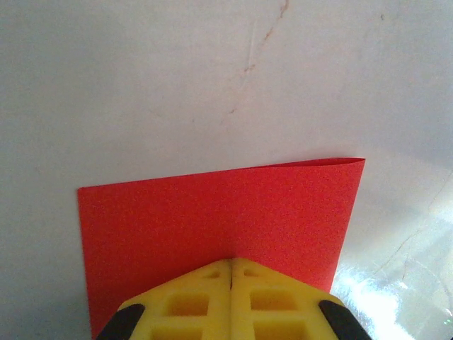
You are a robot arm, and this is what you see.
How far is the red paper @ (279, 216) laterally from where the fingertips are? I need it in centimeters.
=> Right by 1.6 cm.
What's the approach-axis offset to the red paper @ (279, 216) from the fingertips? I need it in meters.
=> Approx. 0.010 m.
